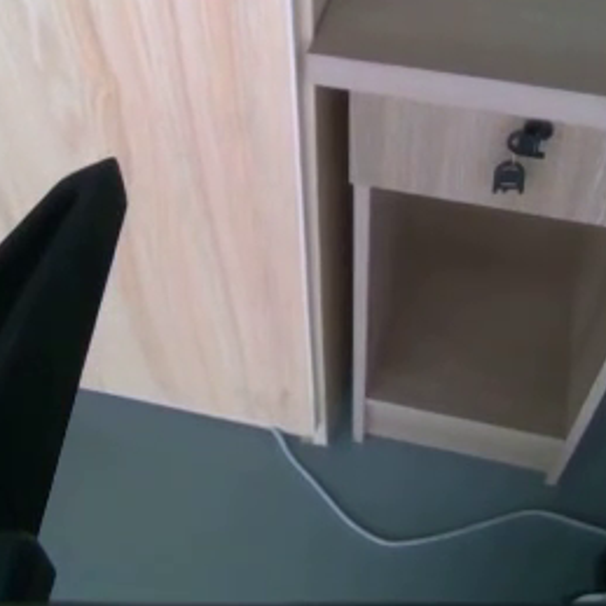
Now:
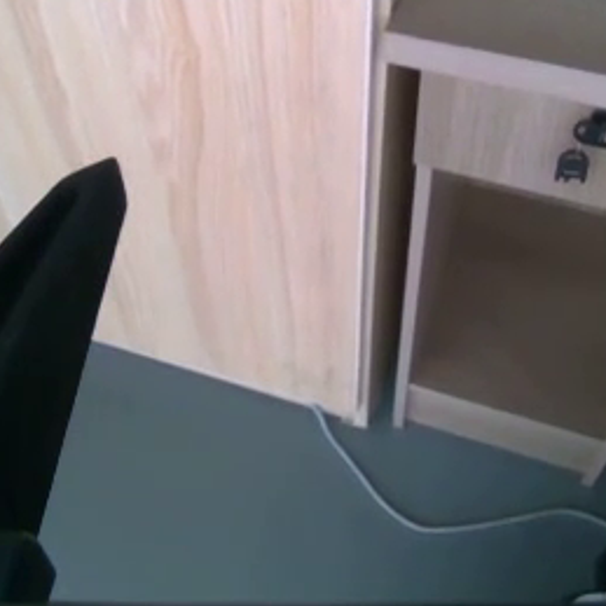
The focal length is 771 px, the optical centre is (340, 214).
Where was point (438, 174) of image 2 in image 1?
[376, 192]
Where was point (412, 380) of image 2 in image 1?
[369, 395]
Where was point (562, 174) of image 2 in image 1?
[500, 185]
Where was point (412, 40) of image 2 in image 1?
[338, 61]
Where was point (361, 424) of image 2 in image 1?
[321, 442]
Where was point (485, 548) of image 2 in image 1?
[454, 558]
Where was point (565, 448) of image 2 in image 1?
[526, 449]
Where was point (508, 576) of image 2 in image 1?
[479, 584]
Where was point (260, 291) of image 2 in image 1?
[206, 319]
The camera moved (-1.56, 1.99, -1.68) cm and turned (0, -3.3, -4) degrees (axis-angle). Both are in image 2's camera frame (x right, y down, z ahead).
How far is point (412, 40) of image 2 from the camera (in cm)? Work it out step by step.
Same point in image 1: (338, 61)
Lens distortion: small
With the camera's turn undone = (338, 61) rotated by (0, 3.3, 4) degrees = (393, 62)
Disparity in y = 62 - 40 = 22 px
Pixels from centre = 62 - 214 = -152 px
Depth = (focal length · move down - pixels from centre · move ahead) / disparity = (771 · 1.99 - (-152) · (-1.68)) / 22 = (1534.29 - 255.36) / 22 = 1278.93 / 22 = 58.1 cm
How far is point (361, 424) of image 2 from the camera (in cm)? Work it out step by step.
Same point in image 1: (321, 442)
Lens distortion: small
With the camera's turn undone = (321, 442) rotated by (0, 3.3, 4) degrees = (350, 442)
Disparity in y = 442 - 424 = 18 px
Pixels from centre = 442 - 214 = 228 px
Depth = (focal length · move down - pixels from centre · move ahead) / disparity = (771 · 1.99 - 228 · (-1.68)) / 18 = (1534.29 - (-383.04)) / 18 = 1917.33 / 18 = 106.5 cm
